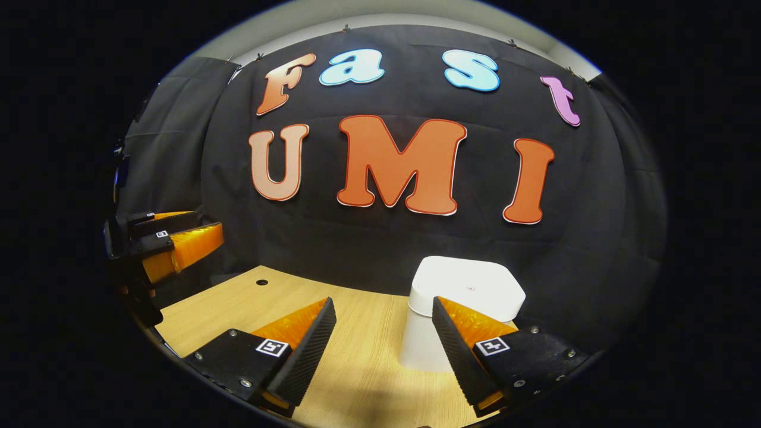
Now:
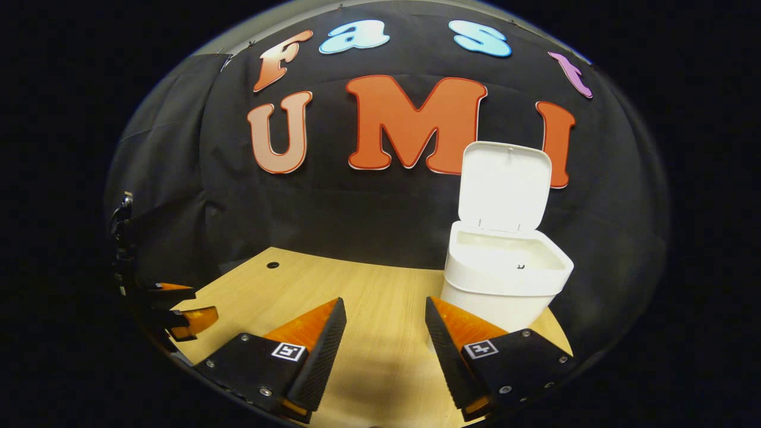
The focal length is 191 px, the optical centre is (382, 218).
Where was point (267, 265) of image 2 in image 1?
[257, 281]
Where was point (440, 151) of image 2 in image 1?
[418, 192]
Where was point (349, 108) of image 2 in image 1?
[341, 146]
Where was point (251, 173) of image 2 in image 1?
[248, 194]
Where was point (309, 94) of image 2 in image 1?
[306, 127]
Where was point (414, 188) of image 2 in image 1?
[394, 224]
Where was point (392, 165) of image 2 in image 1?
[375, 203]
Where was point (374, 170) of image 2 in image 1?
[359, 207]
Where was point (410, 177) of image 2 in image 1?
[391, 214]
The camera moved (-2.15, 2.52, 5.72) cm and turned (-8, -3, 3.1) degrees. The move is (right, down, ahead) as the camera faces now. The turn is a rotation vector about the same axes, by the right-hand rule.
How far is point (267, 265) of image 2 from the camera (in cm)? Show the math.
In image 1: (257, 281)
Lens distortion: too large to triangulate
Estimated depth ≈ 60.0 cm
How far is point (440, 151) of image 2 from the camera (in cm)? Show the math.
In image 1: (418, 192)
Lens distortion: too large to triangulate
Estimated depth ≈ 39.0 cm
